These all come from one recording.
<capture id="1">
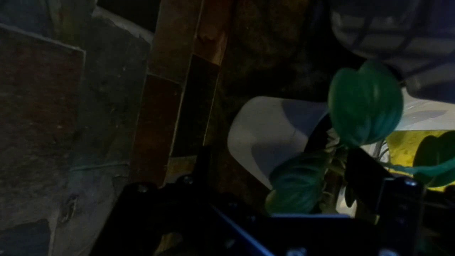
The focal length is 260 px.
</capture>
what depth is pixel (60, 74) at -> 14.4 centimeters
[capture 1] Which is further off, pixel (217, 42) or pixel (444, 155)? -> Pixel (217, 42)
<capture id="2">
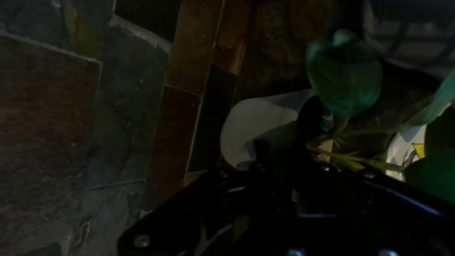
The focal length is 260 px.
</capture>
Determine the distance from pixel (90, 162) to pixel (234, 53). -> 16.4 centimeters
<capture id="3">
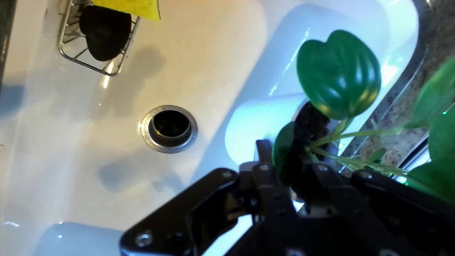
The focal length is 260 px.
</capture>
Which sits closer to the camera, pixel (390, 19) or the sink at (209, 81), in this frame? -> Pixel (390, 19)
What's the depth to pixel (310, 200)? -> 12.3 centimeters
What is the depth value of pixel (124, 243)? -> 7.8 centimeters
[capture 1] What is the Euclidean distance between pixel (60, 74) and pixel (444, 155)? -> 27.0 centimeters
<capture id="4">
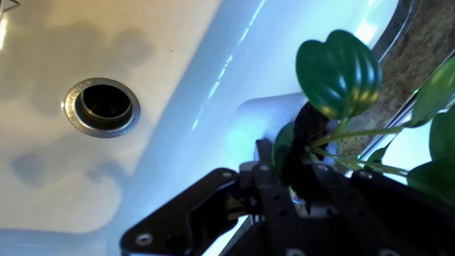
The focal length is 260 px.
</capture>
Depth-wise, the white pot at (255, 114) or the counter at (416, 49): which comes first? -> The white pot
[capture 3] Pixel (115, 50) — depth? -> 32.1 centimeters
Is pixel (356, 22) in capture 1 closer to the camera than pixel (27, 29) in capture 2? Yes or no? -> No
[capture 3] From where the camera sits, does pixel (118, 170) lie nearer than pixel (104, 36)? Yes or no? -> No
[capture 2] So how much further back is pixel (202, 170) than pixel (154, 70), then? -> 7.8 centimeters
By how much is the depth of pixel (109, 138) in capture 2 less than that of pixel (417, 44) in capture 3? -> 15.4 centimeters
